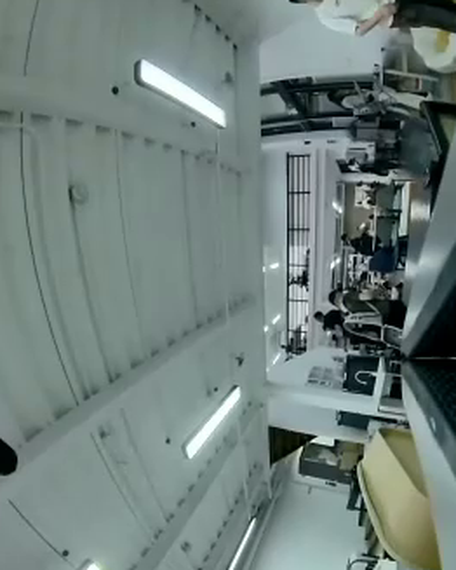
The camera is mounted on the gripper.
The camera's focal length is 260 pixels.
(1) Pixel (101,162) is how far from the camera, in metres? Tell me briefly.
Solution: Pixel (101,162) appears at a camera distance of 1.88 m.
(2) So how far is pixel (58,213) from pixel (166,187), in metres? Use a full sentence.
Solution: The vector from pixel (58,213) to pixel (166,187) has a length of 1.12 m.
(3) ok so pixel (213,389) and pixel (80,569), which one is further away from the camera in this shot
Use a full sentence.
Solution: Comparing pixel (213,389) with pixel (80,569), the object at greater depth is pixel (213,389).
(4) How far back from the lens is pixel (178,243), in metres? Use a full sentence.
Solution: As far as I can tell, pixel (178,243) is 2.70 m from the camera.
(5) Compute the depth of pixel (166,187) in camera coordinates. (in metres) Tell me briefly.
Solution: Along the camera's viewing axis, pixel (166,187) is 2.52 m out.
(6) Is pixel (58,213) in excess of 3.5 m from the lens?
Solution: Nope
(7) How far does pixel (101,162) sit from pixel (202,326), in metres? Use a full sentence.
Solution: Measured in 3D, the distance from pixel (202,326) to pixel (101,162) is 1.91 m.
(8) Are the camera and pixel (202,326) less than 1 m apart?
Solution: Nope
